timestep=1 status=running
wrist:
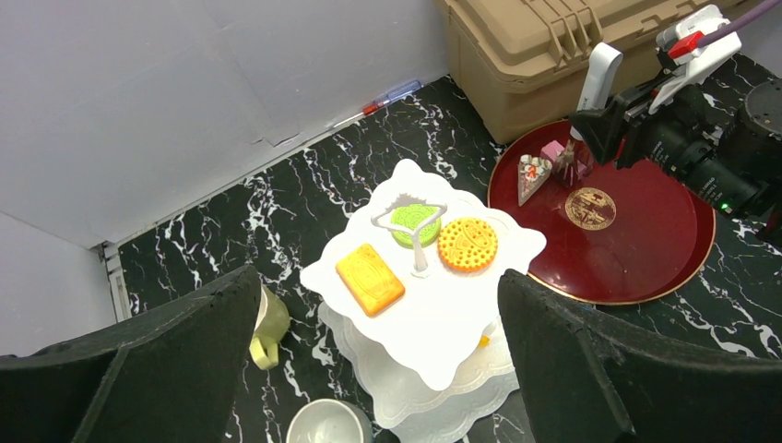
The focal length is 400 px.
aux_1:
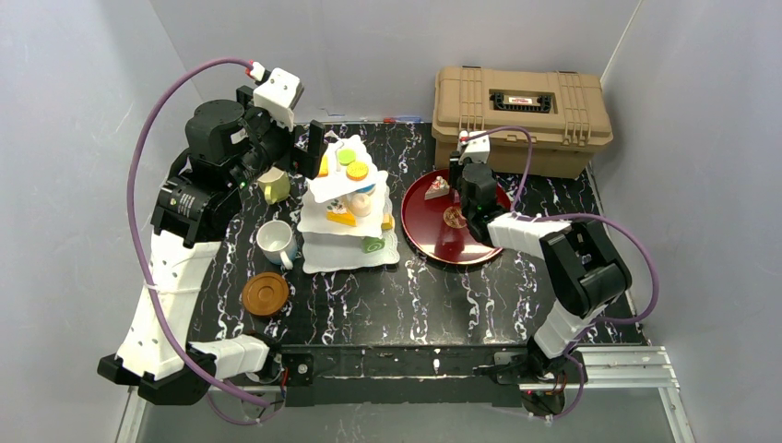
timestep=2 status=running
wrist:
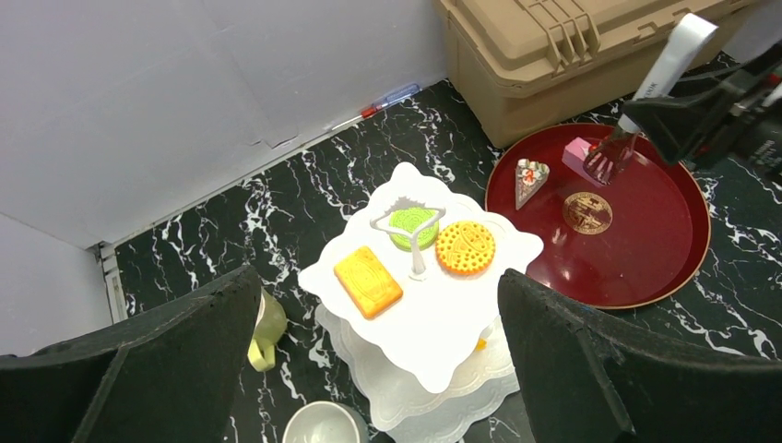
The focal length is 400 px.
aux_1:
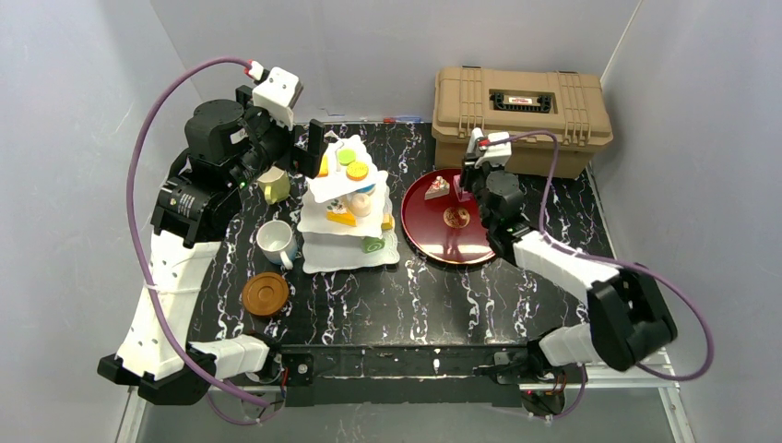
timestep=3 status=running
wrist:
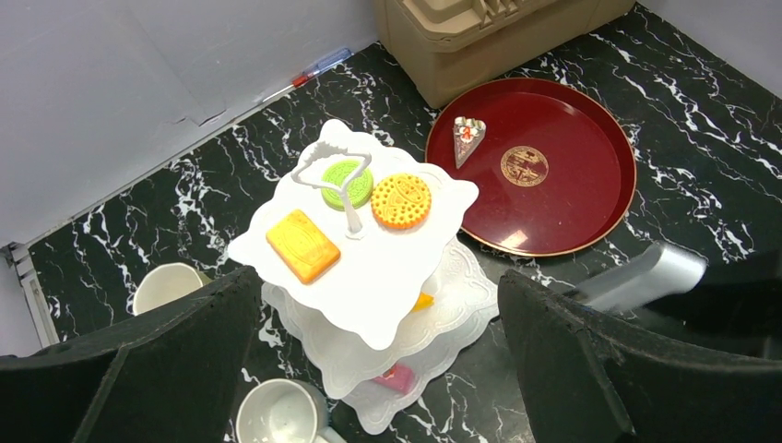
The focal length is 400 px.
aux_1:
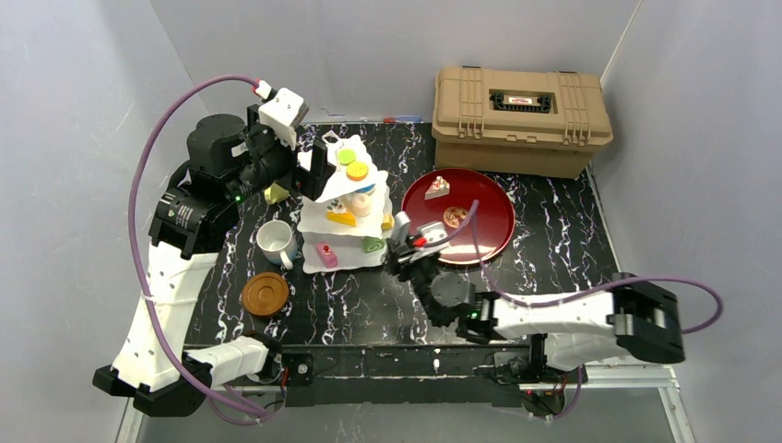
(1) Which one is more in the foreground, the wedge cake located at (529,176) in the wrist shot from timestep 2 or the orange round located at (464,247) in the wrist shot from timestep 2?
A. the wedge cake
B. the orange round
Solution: B.
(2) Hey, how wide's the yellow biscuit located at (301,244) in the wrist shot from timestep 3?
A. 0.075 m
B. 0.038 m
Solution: B.
